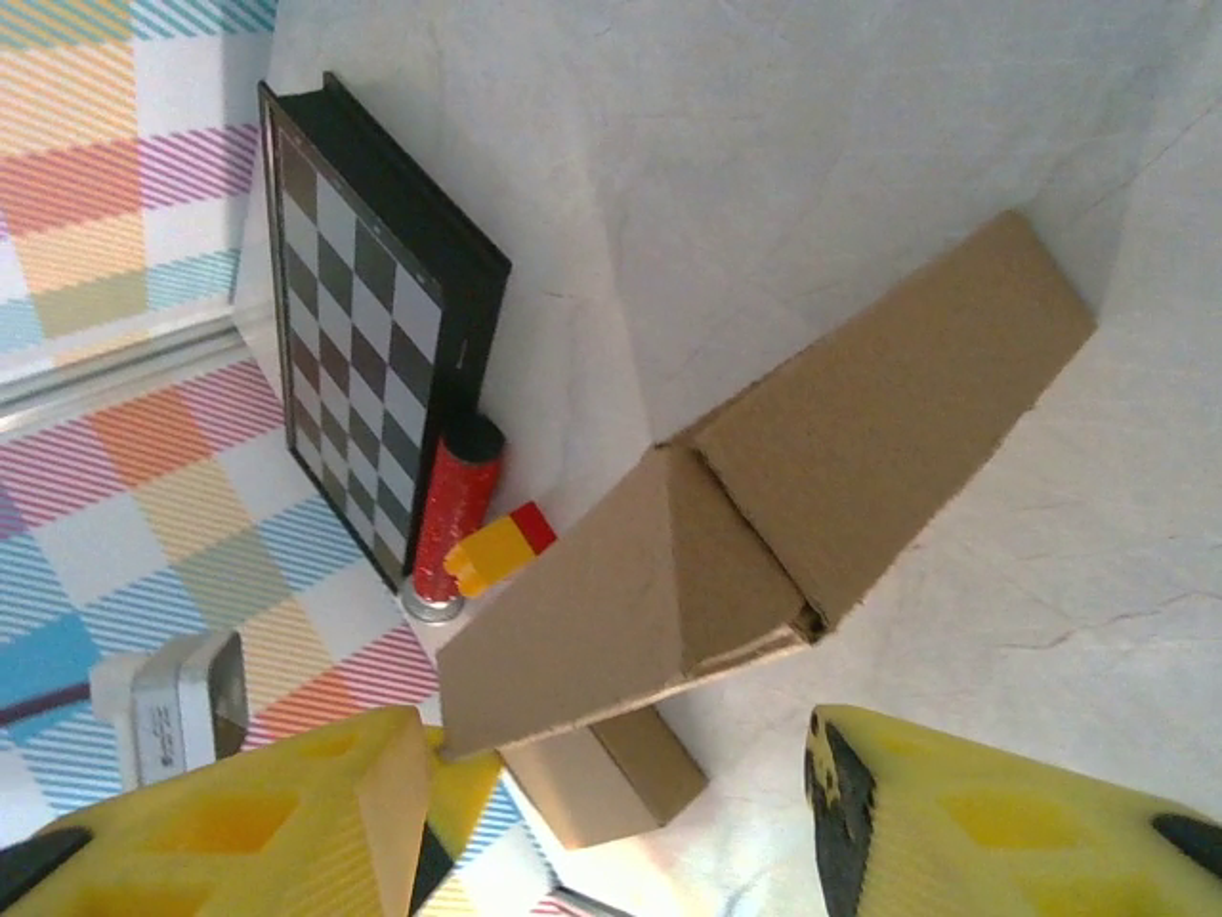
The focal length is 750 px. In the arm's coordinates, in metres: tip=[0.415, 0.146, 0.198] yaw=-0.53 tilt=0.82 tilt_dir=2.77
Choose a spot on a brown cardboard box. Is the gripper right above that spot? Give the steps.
Brown cardboard box: pixel (753, 526)
Going straight down, the gripper lands at: (990, 429)
Error right in the picture ≈ -0.013 m
Error up in the picture ≈ 0.002 m
Picture right, in the arm's axes = (cos(yaw), sin(yaw)) = (cos(-0.53), sin(-0.53)) = (0.863, -0.506)
Picture up, in the arm's axes = (-sin(yaw), cos(yaw)) = (0.506, 0.863)
Move = error right × picture right + error up × picture up = -0.013 × (0.863, -0.506) + 0.002 × (0.506, 0.863) = (-0.010, 0.008) m
Target = tip + move = (0.415, 0.146) + (-0.010, 0.008) = (0.405, 0.154) m
Distance to move = √((-0.010)² + 0.008²) = 0.013 m
Lined up (within 0.02 m)? 0.013 < 0.02, so yes
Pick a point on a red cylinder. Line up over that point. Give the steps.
Red cylinder: pixel (464, 478)
Going straight down, the gripper lands at: (990, 429)
Error right in the picture ≈ -0.294 m
Error up in the picture ≈ -0.177 m
Picture right, in the arm's axes = (cos(yaw), sin(yaw)) = (cos(-0.53), sin(-0.53)) = (0.863, -0.506)
Picture up, in the arm's axes = (-sin(yaw), cos(yaw)) = (0.506, 0.863)
Move = error right × picture right + error up × picture up = -0.294 × (0.863, -0.506) + (-0.177) × (0.506, 0.863) = (-0.343, -0.004) m
Target = tip + move = (0.415, 0.146) + (-0.343, -0.004) = (0.072, 0.142) m
Distance to move = √((-0.343)² + (-0.004)²) = 0.343 m
Already lined up (within 0.02 m)? 0.343 ≥ 0.02, so no
